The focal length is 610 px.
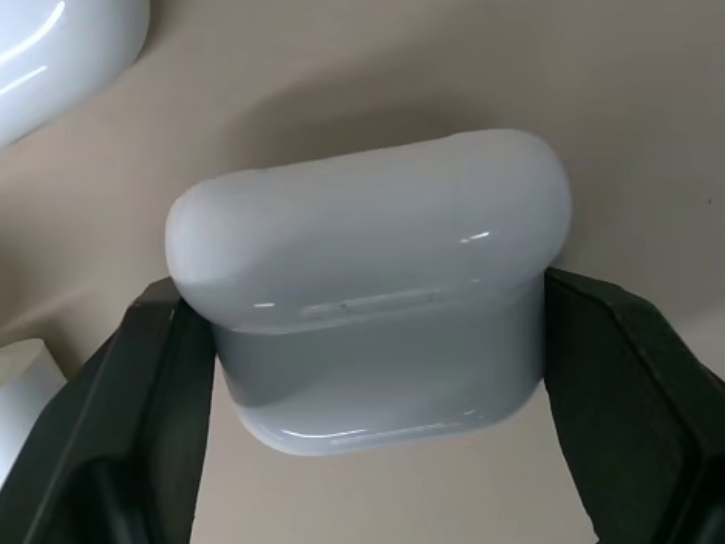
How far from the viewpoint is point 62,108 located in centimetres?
7.2

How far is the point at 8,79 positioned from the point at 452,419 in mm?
74

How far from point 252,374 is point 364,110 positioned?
0.137 feet

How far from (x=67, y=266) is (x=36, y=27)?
0.042 m

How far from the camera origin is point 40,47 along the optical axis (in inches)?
2.64

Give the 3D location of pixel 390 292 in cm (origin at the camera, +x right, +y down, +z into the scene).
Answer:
(0.3, 0.3, 7.8)

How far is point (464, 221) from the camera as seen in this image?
0.076 metres

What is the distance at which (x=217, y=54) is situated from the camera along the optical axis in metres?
0.085

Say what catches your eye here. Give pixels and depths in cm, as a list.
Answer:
- white case (371,294): 7.7 cm

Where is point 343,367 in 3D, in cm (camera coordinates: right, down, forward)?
(-0.3, 1.3, 8.6)

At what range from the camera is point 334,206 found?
0.253ft

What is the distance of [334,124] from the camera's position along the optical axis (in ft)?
0.289

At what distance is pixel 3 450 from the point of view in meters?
0.090

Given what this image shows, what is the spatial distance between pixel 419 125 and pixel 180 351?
4.6 cm

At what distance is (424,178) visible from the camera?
7.8 cm
